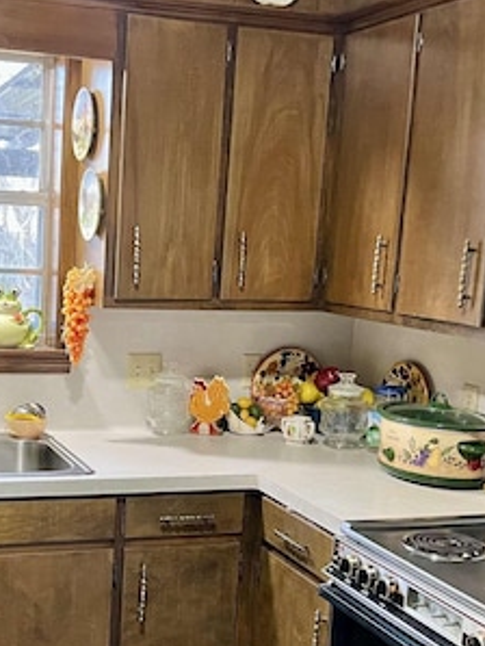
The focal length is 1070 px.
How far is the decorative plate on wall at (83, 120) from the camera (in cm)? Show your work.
Endpoints: (87, 87), (83, 163)
True size ~ 22.5 cm
Apparent size = sqrt((87 - 83)**2 + (163 - 87)**2) = 76 px
Distance from the camera = focal length * true size / apparent size = 1070 * 22.5 / 76 = 316.8 cm
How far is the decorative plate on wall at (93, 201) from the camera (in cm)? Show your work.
Endpoints: (91, 169), (91, 241)
True size ~ 21.3 cm
Apparent size = 241 - 169 = 72 px
Distance from the camera = focal length * true size / apparent size = 1070 * 21.3 / 72 = 316.5 cm
